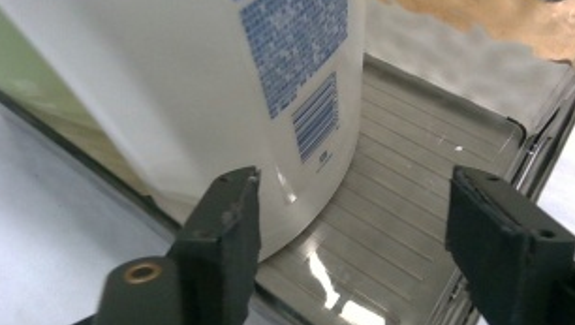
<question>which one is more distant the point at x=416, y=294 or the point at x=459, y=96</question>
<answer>The point at x=459, y=96</answer>
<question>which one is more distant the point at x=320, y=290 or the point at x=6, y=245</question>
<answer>The point at x=6, y=245</answer>
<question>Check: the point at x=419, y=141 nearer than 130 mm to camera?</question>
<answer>No</answer>
